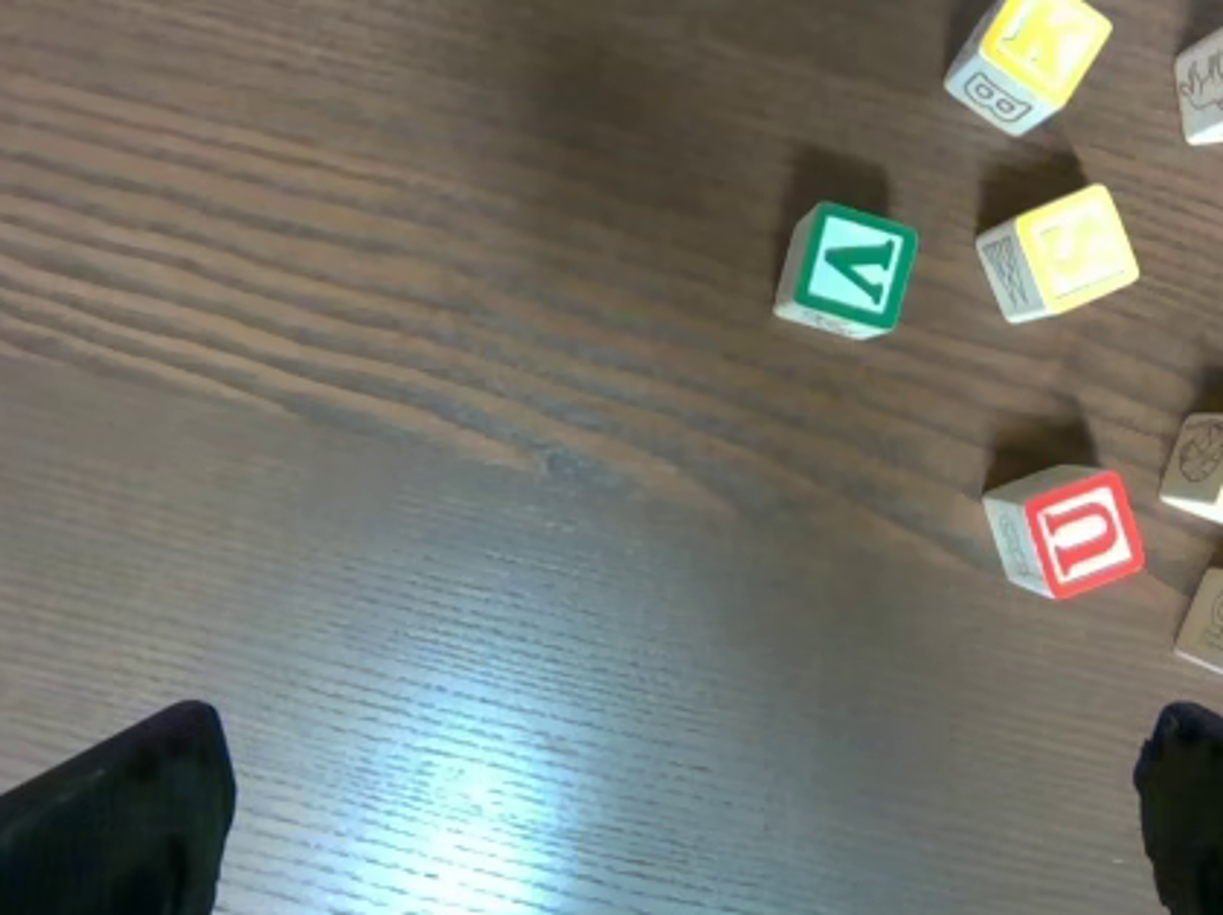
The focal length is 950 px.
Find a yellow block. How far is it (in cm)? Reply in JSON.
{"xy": [1050, 33], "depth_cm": 26.7}
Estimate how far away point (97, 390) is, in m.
0.278
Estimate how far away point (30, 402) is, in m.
0.277
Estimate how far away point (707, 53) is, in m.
0.290
